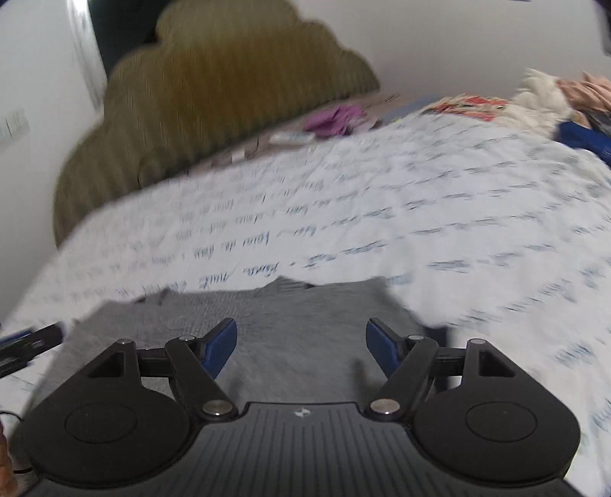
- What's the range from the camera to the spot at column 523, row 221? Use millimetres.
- 276 mm.
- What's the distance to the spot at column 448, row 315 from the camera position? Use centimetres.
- Looks like 21.2 cm.
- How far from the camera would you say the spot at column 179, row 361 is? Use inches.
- The depth is 3.0 in.
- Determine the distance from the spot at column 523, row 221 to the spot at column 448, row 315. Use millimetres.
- Straight line: 192 mm.
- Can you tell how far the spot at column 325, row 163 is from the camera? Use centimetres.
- I'd estimate 54.3 cm.
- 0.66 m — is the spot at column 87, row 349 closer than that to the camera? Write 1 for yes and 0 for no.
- 1
